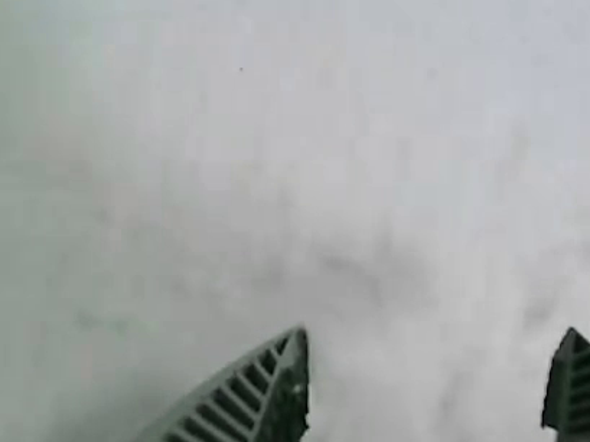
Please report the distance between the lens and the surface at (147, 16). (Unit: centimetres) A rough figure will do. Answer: Around 16 cm.
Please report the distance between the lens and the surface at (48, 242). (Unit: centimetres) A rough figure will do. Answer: Around 15 cm.
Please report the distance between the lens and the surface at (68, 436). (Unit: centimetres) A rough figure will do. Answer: Around 14 cm.
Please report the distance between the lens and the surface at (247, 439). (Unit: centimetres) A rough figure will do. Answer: Around 10 cm.
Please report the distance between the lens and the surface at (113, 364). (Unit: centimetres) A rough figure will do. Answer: Around 15 cm.
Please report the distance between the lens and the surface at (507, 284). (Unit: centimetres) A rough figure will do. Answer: Around 15 cm.
